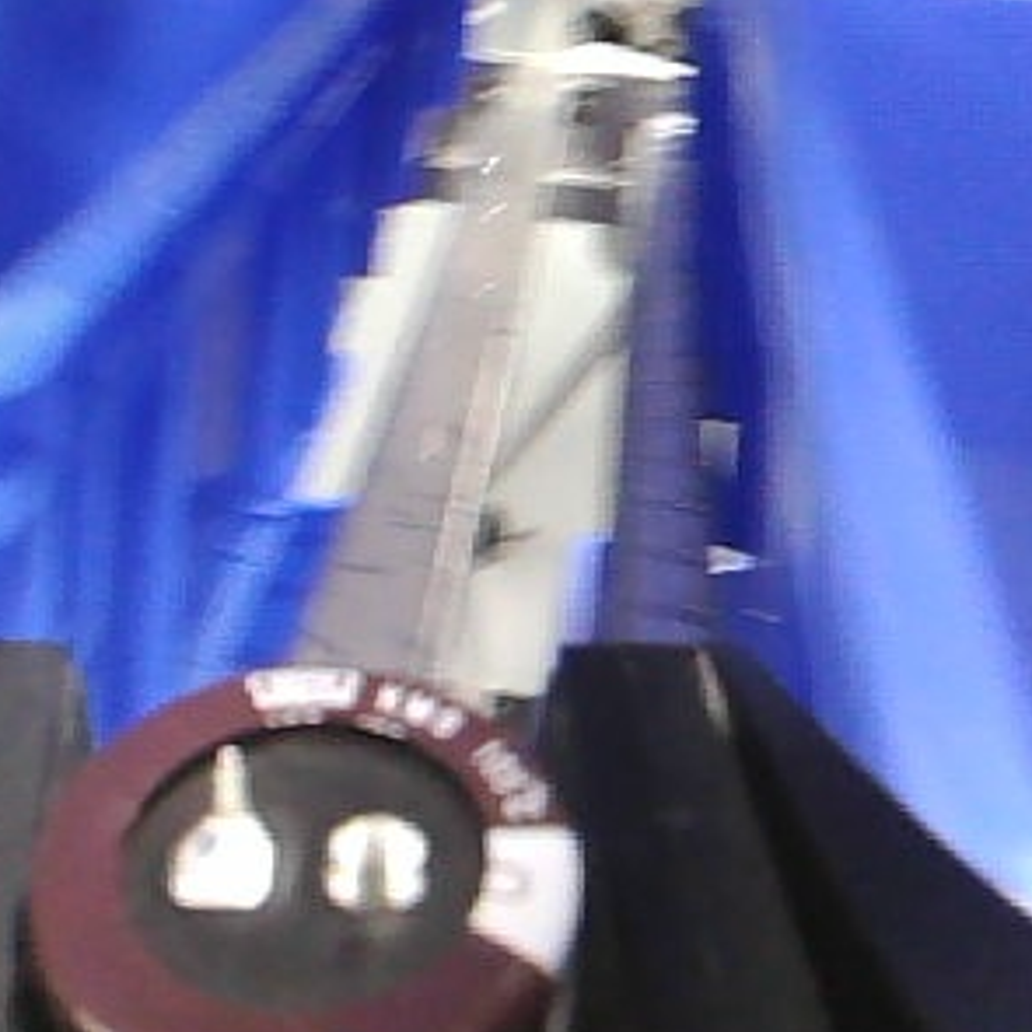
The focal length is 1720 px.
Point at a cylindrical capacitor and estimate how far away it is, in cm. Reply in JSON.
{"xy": [306, 893], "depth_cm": 9.0}
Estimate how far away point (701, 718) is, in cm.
10.2
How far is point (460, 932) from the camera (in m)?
0.088
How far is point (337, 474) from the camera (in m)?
0.607
